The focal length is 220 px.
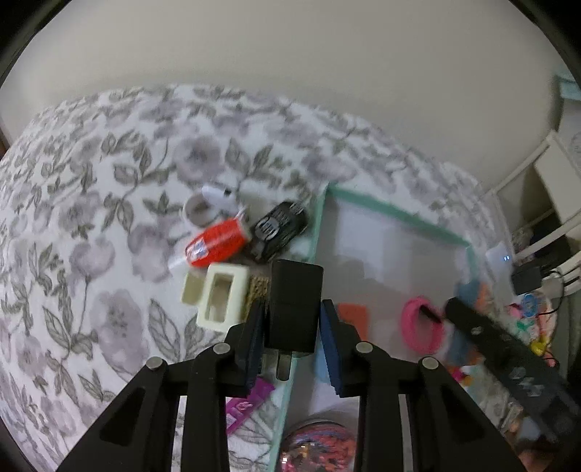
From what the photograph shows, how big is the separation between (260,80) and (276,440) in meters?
0.469

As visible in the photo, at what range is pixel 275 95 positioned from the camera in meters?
0.312

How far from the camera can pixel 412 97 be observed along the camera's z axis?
10.91 inches

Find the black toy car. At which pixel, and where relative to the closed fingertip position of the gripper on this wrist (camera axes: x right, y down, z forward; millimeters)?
[277,230], offset (-10, -50, 56)

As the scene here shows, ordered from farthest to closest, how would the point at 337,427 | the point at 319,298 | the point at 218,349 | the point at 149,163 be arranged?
1. the point at 149,163
2. the point at 337,427
3. the point at 319,298
4. the point at 218,349

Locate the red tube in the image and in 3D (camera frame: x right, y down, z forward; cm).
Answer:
(217,245), at (-5.4, -0.3, 16.3)

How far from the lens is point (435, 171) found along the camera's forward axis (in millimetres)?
331

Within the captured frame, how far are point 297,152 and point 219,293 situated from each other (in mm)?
194

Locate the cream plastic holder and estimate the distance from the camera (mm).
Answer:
(221, 297), 159 mm

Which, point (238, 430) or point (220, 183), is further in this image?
point (220, 183)

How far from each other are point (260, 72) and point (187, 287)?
0.352 meters

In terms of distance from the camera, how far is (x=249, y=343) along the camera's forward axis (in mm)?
80

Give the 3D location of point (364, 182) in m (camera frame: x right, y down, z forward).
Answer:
(0.097, -0.086, 0.266)

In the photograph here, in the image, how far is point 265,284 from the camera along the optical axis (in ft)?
0.584

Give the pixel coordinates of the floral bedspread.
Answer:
(91, 217)

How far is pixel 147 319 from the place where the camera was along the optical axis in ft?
0.518

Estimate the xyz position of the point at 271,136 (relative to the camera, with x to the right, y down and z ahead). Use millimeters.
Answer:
(-24, -149, 267)

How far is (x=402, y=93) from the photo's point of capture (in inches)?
10.86

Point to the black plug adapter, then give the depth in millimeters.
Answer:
(294, 309), 107 millimeters

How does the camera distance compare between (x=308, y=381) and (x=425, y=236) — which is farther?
(x=425, y=236)

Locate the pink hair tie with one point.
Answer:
(423,325)

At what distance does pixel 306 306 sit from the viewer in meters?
0.108

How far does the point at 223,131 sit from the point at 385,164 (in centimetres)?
23.5
